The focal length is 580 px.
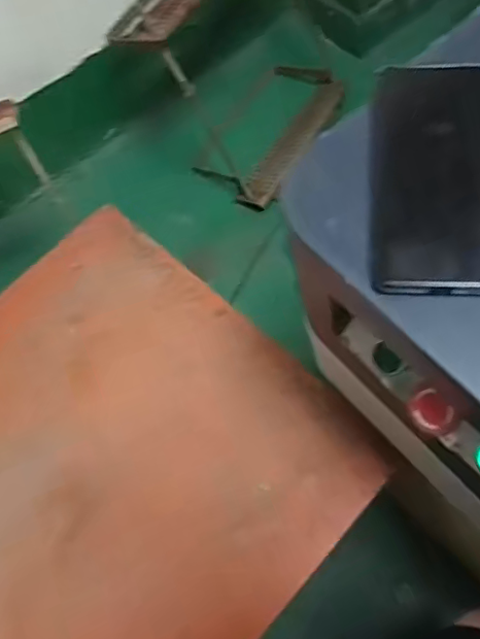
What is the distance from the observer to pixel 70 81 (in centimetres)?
151.7

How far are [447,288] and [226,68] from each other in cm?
146.2

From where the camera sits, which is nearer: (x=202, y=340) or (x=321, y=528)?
(x=321, y=528)

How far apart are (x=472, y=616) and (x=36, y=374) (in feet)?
1.778

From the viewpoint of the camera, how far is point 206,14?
1.507 metres

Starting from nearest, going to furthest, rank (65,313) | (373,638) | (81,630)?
(81,630) → (65,313) → (373,638)

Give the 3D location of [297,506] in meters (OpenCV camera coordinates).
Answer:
(0.062, 0.196, 0.615)

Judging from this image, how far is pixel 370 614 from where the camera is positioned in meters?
1.019

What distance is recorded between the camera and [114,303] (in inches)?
28.77

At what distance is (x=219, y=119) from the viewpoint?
168.7 centimetres

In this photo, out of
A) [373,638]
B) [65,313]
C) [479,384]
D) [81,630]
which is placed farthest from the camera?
[373,638]

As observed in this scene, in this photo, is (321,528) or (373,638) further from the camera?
(373,638)

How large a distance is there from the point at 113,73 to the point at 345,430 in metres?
1.217

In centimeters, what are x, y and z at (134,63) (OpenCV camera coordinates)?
(-25.8, -63.9, 147.0)

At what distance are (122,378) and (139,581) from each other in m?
0.214

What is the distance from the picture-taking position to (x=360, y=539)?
1049mm

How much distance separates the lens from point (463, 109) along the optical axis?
361mm

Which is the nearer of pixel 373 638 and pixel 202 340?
pixel 202 340

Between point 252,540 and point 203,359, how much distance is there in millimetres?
200

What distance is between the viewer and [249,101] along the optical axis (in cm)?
167.4

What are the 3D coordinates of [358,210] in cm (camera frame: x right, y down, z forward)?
(7.6, -6.9, 36.3)

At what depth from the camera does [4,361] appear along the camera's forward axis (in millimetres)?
740

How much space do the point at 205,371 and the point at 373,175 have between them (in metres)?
0.358
